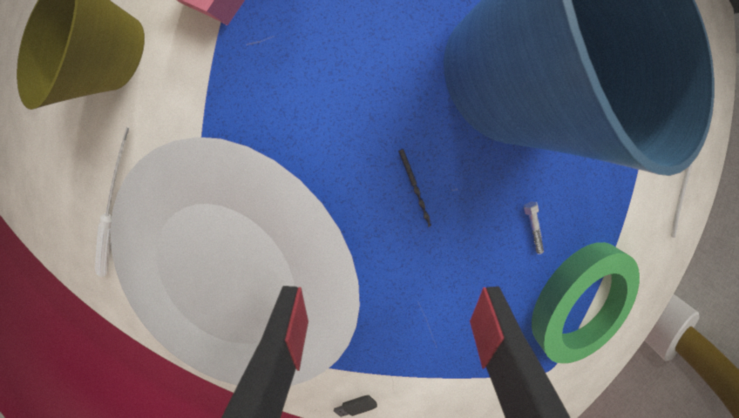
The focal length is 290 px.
Is the camera more than 10 centimeters away from the plug seen at (x=356, y=406)?

Yep

How far back from the lens is the plate seen at (x=229, y=256), in cm? Tell me briefly.

That's 18.0 centimeters.

Give me the depth of the mug seen at (x=559, y=90). Use cm. Tell me briefly.

Around 6.4 centimeters.

Camera-wise, the cup seen at (x=93, y=62) or the screwdriver seen at (x=105, y=223), which is closer? Tell me briefly.

The cup is closest.

What's the camera depth reading for point (x=626, y=276), in cm? Tell me briefly.

Its depth is about 17.0 centimeters.

